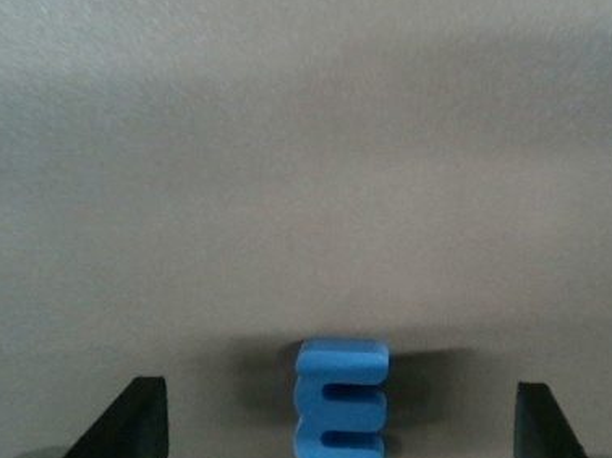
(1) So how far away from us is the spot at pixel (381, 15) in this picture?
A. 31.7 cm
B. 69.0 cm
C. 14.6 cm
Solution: C.
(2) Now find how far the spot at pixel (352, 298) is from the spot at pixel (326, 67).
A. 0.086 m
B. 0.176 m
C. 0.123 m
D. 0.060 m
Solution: D.
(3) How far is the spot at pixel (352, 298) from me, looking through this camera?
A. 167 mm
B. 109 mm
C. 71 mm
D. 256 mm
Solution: A.
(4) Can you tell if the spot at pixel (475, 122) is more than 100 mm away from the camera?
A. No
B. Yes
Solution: B.
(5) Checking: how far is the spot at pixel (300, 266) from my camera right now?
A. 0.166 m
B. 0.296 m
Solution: A.
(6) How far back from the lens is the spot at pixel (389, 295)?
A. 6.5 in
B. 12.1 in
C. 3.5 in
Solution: A.
